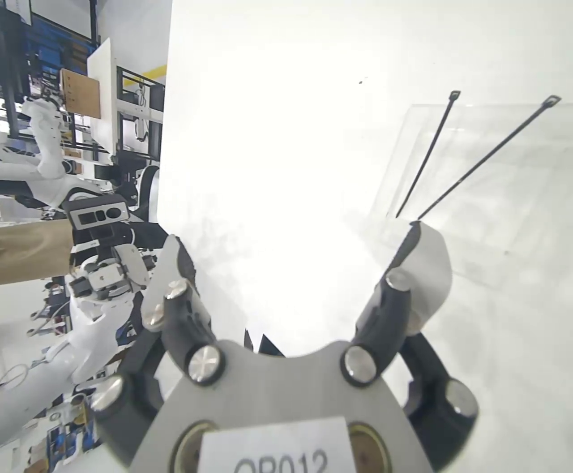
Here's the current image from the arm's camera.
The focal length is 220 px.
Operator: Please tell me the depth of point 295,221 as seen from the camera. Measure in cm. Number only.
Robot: 27.0
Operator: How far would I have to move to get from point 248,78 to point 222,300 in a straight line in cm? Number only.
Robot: 39.3
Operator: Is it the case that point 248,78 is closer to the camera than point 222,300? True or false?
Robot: true
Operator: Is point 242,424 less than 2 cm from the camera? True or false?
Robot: false
